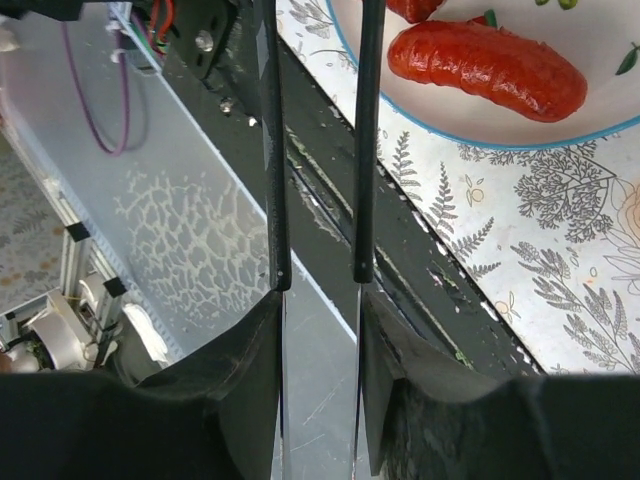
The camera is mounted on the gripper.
Q: Figure out the length of the glossy red sausage seen at column 465, row 55. Report lengths in inches. No need to be exact. Format: JSON
A: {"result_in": 3}
Q: Compute the depth of the white plate in camera coordinates. Report lengths in inches. No need to be exact. Format: JSON
A: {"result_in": 7}
